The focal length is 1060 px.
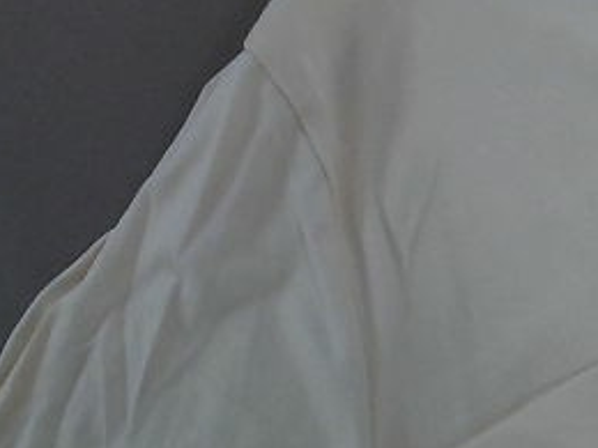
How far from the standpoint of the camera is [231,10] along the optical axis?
0.336m

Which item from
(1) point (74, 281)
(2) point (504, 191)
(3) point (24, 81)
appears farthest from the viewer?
(3) point (24, 81)

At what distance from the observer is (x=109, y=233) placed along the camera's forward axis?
32.7 centimetres

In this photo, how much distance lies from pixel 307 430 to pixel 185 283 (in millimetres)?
57

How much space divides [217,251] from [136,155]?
43mm

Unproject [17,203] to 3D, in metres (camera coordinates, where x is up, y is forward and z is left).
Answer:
(0.007, 0.339, 0.092)

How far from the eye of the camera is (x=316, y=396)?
299 millimetres

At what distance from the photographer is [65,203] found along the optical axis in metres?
0.334

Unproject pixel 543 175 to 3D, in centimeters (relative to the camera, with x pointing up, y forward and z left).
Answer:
(1.3, 29.9, -6.6)

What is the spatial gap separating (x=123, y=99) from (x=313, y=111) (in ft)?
0.209

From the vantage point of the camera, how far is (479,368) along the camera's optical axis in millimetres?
291

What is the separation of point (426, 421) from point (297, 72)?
0.110 metres

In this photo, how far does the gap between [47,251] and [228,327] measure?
6.7cm

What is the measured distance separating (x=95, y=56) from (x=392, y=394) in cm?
14.6

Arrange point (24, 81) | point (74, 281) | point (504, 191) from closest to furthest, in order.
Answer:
1. point (504, 191)
2. point (74, 281)
3. point (24, 81)

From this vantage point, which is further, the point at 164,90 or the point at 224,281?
the point at 164,90

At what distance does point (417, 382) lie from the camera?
29.4 cm

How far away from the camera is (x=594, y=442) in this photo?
0.278 metres

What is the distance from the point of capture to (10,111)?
34.8 centimetres

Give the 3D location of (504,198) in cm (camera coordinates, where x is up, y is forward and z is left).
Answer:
(0.7, 30.0, -5.6)

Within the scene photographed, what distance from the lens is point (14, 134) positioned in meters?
0.345

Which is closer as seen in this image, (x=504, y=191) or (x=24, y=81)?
(x=504, y=191)

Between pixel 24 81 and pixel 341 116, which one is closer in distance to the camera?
pixel 341 116
